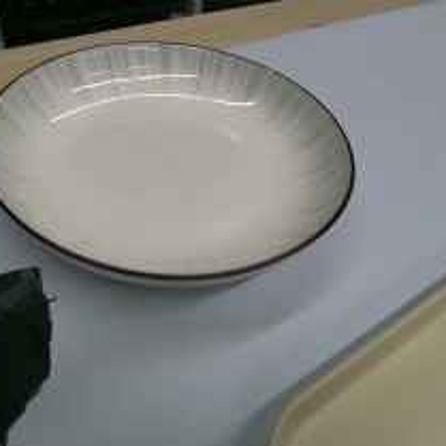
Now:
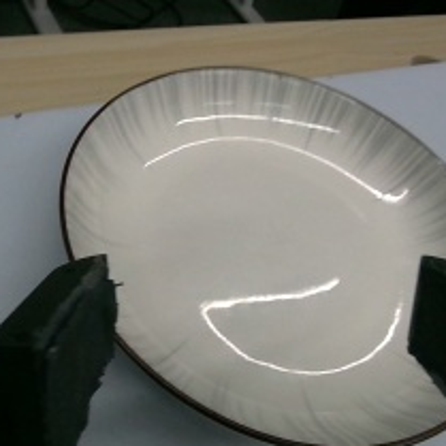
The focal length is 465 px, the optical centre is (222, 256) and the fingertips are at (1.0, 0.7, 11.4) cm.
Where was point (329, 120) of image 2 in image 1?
[211, 72]
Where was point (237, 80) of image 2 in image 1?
[127, 51]
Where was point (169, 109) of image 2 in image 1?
[70, 80]
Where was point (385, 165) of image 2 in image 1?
[261, 99]
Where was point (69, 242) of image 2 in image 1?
out of view
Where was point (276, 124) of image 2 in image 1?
[167, 81]
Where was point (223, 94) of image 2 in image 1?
[116, 64]
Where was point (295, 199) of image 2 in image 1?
[189, 136]
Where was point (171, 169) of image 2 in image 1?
[77, 125]
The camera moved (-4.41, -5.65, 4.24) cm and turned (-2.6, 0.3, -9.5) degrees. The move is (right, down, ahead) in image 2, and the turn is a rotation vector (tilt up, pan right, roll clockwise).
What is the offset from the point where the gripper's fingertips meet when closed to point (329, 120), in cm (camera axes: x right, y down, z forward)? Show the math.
Same point in image 1: (211, 72)
Lens distortion: small
With the camera's turn undone = (211, 72) rotated by (2.6, -0.3, 9.5) degrees = (241, 48)
Disparity in x = 241 - 329 = -88 px
Pixels from centre = 241 - 222 = 19 px
Depth = (focal length × move right - pixels from centre × move ahead) / disparity = (465 × (-4.41) - 19 × 4.24) / (-88) = (-2050.65 - 80.56) / (-88) = -2131.21 / (-88) = 24.2 cm
Right of the camera = (x - centre x) × depth / focal length = (329 - 222) × 24.2 / 465 = 5.6 cm
Down from the camera = (y - centre y) × depth / focal length = (120 - 256) × 24.2 / 465 = -7.1 cm
Offset = (right, down, depth) - fingertips = (5.6, -7.1, 24.2) - (1.0, 0.7, 11.4) = (4.6, -7.8, 12.8) cm
If I closed now, would that point be between the fingertips? no
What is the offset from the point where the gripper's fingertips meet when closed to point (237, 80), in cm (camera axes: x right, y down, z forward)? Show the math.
Same point in image 1: (127, 51)
Lens distortion: small
With the camera's turn undone = (127, 51) rotated by (2.6, -0.3, 9.5) degrees = (160, 12)
Disparity in x = 160 - 237 = -77 px
Pixels from centre = 160 - 222 = -62 px
Depth = (focal length × move right - pixels from centre × move ahead) / disparity = (465 × (-4.41) - (-62) × 4.24) / (-77) = (-2050.65 - (-262.88)) / (-77) = -1787.77 / (-77) = 23.2 cm
Right of the camera = (x - centre x) × depth / focal length = (237 - 222) × 23.2 / 465 = 0.7 cm
Down from the camera = (y - centre y) × depth / focal length = (80 - 256) × 23.2 / 465 = -8.8 cm
Offset = (right, down, depth) - fingertips = (0.7, -8.8, 23.2) - (1.0, 0.7, 11.4) = (-0.3, -9.5, 11.8) cm
If I closed now, would that point be between the fingertips? no
